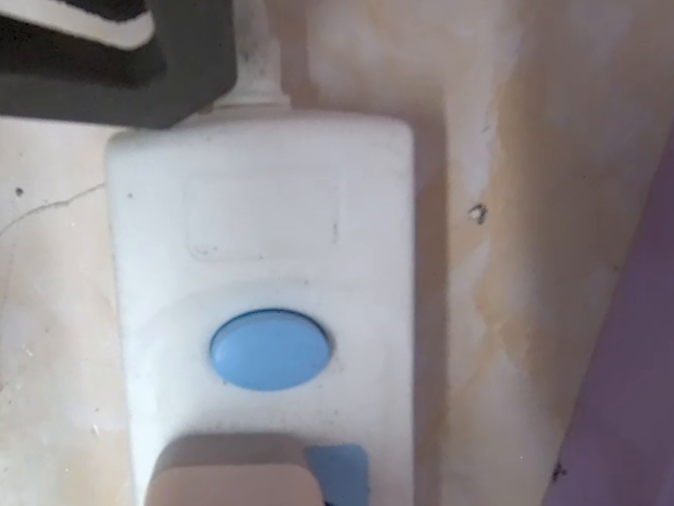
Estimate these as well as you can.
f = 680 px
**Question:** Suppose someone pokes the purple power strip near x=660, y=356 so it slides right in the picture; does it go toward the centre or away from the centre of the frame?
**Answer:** away from the centre

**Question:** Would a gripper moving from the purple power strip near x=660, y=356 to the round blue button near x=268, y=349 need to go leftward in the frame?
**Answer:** yes

